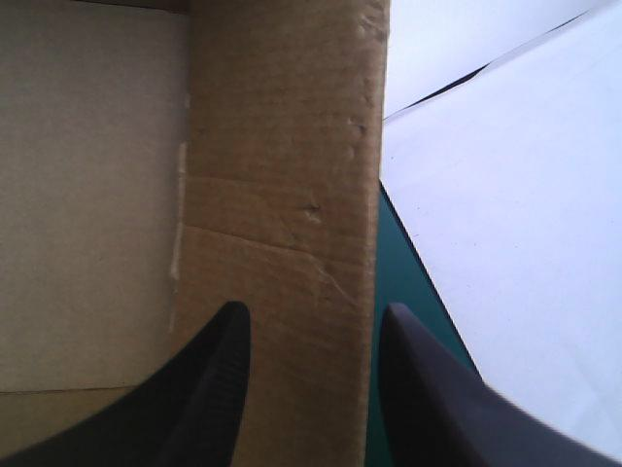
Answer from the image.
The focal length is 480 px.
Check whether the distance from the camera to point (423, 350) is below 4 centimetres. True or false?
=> False.
